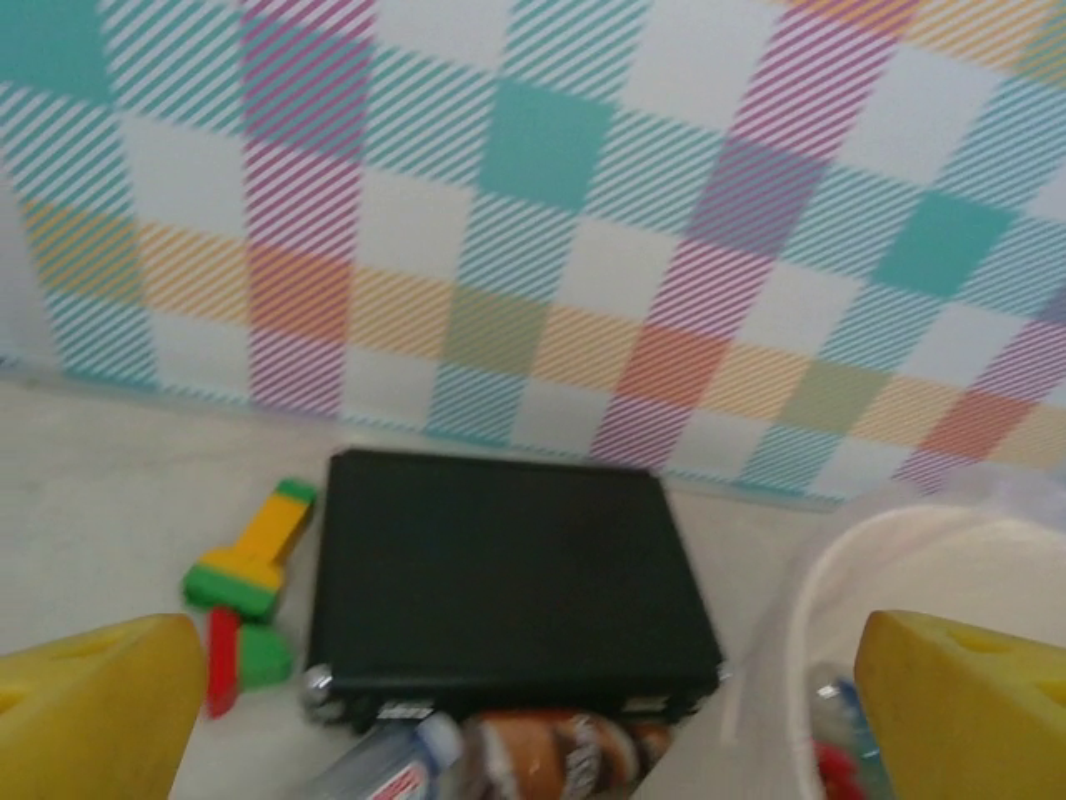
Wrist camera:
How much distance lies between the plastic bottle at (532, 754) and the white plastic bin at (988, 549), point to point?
27.4 centimetres.
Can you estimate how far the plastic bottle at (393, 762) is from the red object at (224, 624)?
15.0 centimetres.
